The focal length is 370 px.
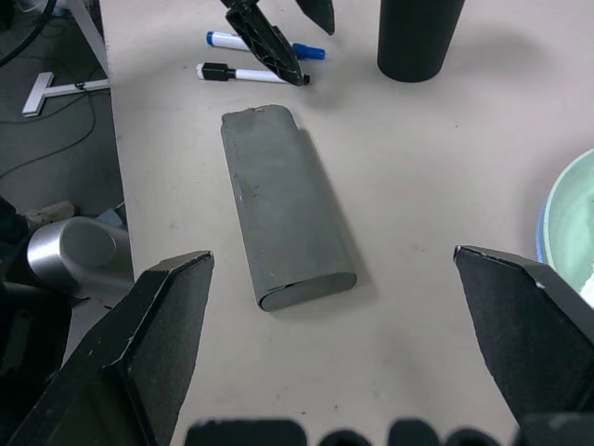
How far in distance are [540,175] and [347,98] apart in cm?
16.1

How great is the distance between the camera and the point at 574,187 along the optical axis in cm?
22.5

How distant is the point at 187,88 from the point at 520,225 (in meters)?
0.302

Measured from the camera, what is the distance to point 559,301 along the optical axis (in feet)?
0.216

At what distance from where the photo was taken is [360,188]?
265 mm

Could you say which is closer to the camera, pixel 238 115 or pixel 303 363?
pixel 303 363

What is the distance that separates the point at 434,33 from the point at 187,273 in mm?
289

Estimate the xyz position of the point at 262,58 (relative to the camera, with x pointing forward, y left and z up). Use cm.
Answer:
(29.9, 2.5, 13.7)

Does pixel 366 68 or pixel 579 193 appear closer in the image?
pixel 579 193

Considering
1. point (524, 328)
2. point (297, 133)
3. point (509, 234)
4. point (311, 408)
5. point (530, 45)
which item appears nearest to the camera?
point (524, 328)

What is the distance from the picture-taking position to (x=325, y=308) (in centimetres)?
22.1

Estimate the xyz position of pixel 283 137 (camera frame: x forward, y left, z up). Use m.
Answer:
(0.270, 0.006, 0.065)

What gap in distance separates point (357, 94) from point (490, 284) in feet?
0.879

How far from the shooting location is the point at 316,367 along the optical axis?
203 millimetres

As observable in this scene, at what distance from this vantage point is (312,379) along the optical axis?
199mm

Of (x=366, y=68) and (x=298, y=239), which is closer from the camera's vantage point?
(x=298, y=239)

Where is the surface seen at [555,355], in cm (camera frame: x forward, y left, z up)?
(6.5, -4.7, -2.3)

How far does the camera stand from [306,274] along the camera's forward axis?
8.21 inches

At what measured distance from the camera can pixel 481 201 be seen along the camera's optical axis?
0.820 ft

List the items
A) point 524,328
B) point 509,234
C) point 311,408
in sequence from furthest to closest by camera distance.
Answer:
point 509,234, point 311,408, point 524,328

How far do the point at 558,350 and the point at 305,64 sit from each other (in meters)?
0.340

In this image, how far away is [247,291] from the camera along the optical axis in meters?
0.231
